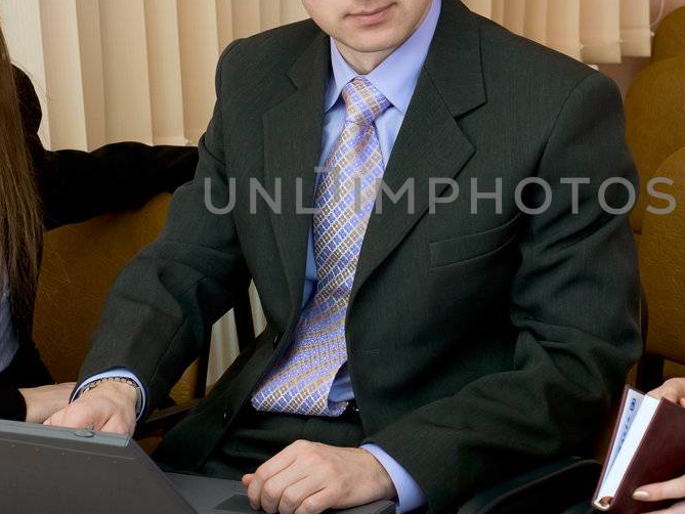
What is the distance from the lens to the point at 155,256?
2.09 m

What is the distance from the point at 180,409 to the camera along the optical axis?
213 centimetres

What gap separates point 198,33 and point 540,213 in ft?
3.96

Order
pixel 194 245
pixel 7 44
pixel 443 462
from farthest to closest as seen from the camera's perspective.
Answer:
pixel 7 44 → pixel 194 245 → pixel 443 462

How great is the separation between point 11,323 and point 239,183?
0.48 meters

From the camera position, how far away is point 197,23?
287 cm

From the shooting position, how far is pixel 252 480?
1.74 metres

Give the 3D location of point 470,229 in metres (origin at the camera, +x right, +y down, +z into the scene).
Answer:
(0.16, -0.03, 1.86)

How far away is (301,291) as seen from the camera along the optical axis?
1.98 m

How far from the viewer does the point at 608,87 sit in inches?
74.7

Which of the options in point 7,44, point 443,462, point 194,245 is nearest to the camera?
point 443,462

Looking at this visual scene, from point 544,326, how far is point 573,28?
2055mm

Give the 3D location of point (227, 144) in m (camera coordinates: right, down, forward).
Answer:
(-0.16, -0.15, 2.09)

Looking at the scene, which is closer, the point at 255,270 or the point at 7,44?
the point at 255,270

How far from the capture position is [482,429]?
5.88 ft

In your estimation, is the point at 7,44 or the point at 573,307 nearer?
the point at 573,307

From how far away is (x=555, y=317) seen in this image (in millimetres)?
1843

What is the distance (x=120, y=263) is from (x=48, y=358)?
8.7 inches

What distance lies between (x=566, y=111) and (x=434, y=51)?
0.20 meters

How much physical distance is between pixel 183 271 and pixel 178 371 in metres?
0.14

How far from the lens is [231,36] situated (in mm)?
2950

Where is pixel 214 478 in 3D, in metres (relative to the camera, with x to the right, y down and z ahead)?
(-0.16, 0.27, 1.89)

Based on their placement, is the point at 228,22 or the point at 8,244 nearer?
the point at 8,244
